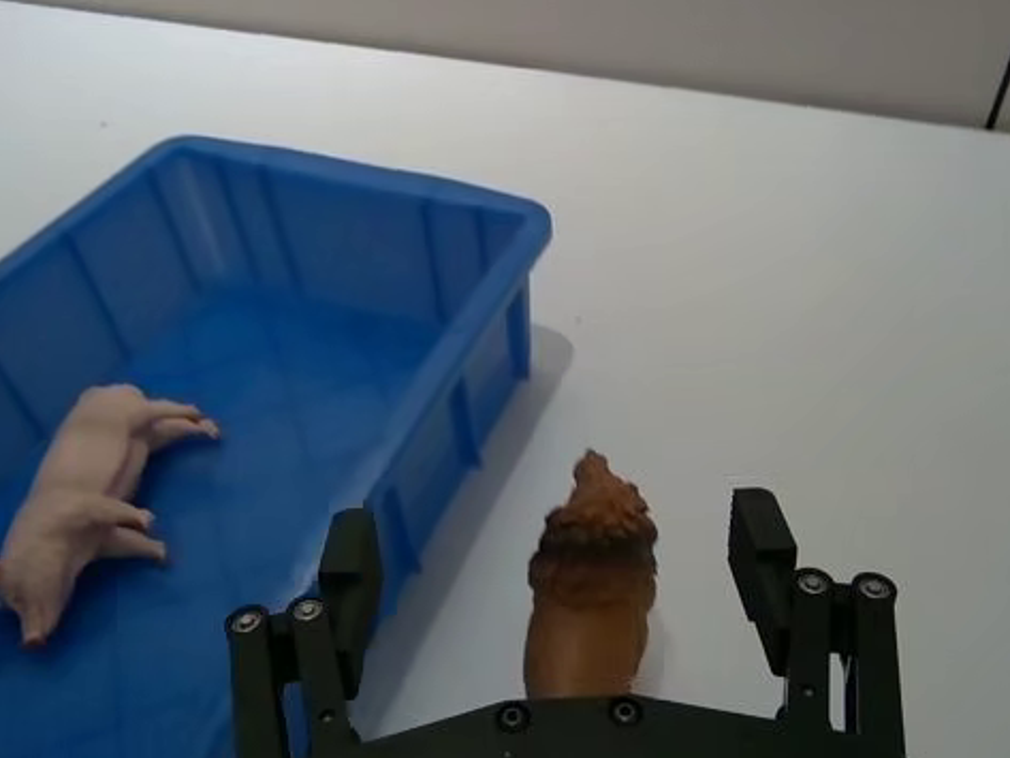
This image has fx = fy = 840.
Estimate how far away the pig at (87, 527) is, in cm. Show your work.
True size: about 8.6 cm
Opposite edges: (19, 629), (172, 403)
Size in pixels = sqrt((172 - 19)^2 + (629 - 403)^2) = 273 px
Depth = focal length * true size / size in pixels = 840 * 8.6 / 273 = 26.5 cm
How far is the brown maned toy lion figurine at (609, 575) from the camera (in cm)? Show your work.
True size: about 3.3 cm
Opposite edges: (528, 572), (654, 578)
Size in pixels = sqrt((654 - 528)^2 + (578 - 572)^2) = 126 px
Depth = focal length * true size / size in pixels = 840 * 3.3 / 126 = 22.0 cm
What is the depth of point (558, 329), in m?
0.364
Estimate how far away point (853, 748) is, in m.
0.105
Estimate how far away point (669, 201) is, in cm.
42.8
